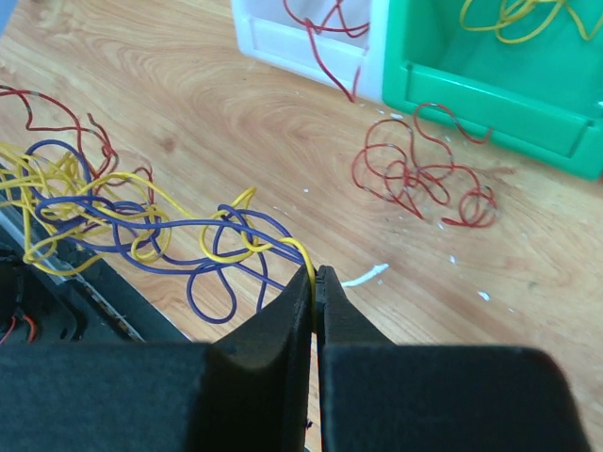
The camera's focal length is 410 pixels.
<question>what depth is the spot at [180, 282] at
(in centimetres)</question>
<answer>32.1</answer>
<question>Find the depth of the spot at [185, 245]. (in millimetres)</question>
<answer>326</answer>
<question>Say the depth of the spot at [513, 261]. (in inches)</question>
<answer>8.4</answer>
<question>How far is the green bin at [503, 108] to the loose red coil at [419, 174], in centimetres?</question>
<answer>6.8</answer>
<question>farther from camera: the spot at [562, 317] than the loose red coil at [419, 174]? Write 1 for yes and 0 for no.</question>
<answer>0</answer>
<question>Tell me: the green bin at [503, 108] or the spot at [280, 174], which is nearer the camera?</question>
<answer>green bin at [503, 108]</answer>
